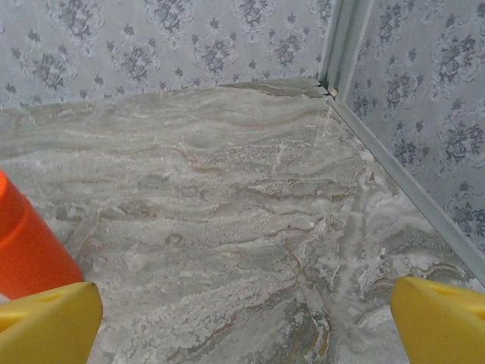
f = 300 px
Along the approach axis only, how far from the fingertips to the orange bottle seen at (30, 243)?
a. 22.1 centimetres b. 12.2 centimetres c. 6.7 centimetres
c
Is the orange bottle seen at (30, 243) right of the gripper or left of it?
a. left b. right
a
